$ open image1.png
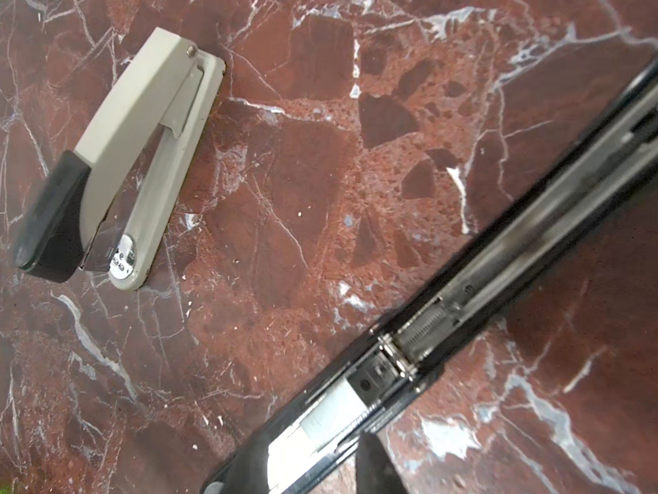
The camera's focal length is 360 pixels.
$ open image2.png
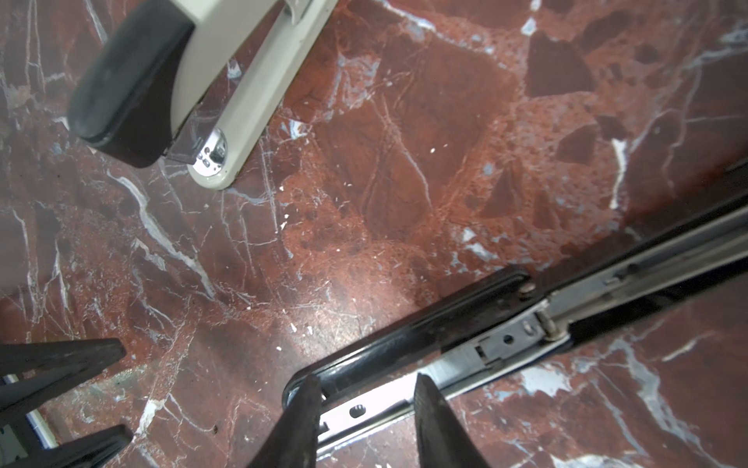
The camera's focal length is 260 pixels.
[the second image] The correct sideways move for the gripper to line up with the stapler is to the left.
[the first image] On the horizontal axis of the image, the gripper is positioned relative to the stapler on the right.
